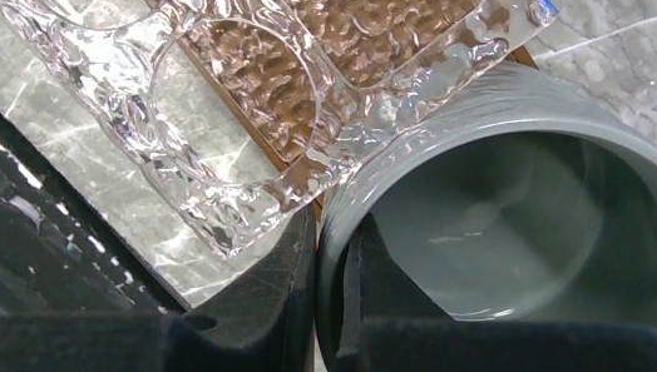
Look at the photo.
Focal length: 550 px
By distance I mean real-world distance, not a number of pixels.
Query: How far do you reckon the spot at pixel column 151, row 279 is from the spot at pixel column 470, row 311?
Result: Close to 15.3 centimetres.
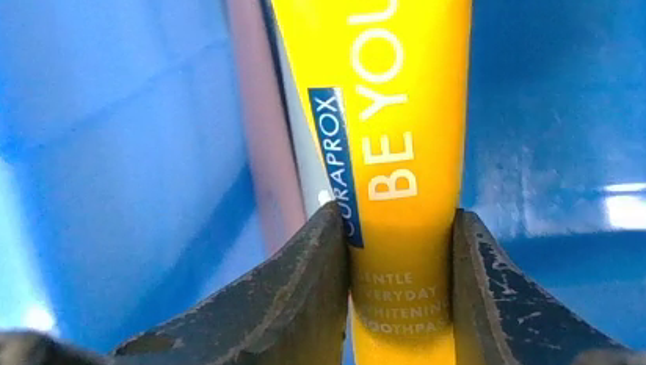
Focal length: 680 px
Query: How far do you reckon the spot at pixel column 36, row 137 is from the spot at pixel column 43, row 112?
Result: Close to 0.4 centimetres.
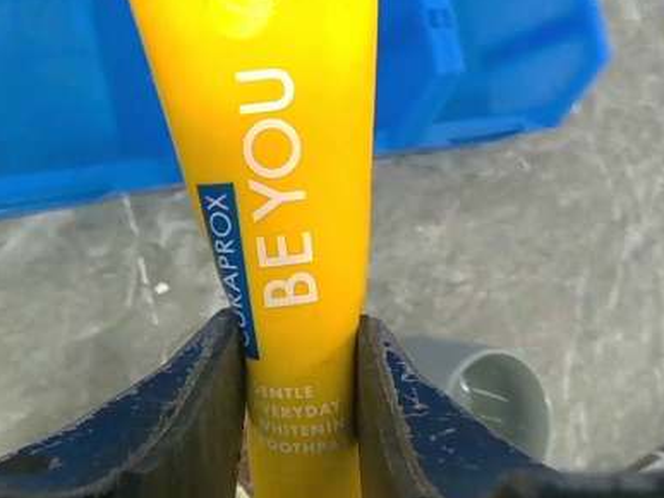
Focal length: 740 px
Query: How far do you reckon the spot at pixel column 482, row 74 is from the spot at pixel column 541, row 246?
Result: Close to 15.0 centimetres.
